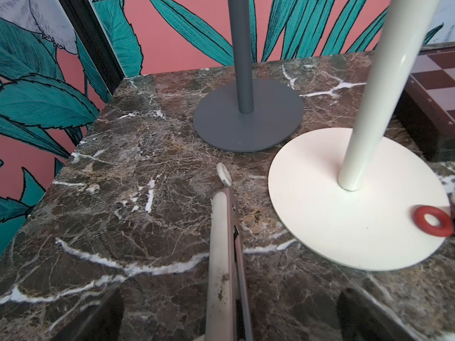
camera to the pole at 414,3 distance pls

about 9.7 cm

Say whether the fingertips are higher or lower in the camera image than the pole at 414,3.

lower

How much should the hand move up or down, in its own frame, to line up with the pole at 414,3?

10.7 cm up

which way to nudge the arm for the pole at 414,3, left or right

right

